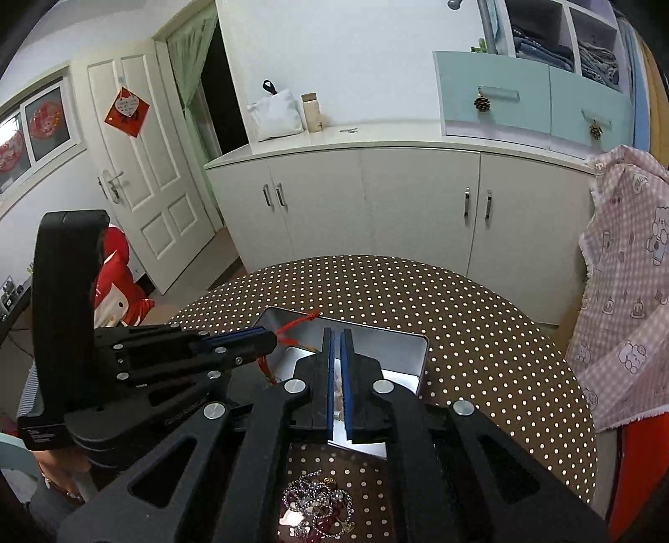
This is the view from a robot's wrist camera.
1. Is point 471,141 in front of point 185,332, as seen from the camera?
no
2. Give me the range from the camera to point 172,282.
171.9 cm.
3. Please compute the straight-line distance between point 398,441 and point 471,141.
79.6 cm or so.
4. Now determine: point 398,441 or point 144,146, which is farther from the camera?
I'd go with point 144,146.
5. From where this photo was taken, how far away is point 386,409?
Somewhere near 6.9 cm.
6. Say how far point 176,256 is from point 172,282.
About 20.8 cm apart.
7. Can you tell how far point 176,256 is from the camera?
The depth is 175.8 cm.
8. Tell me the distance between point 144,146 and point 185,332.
approx 194.6 cm
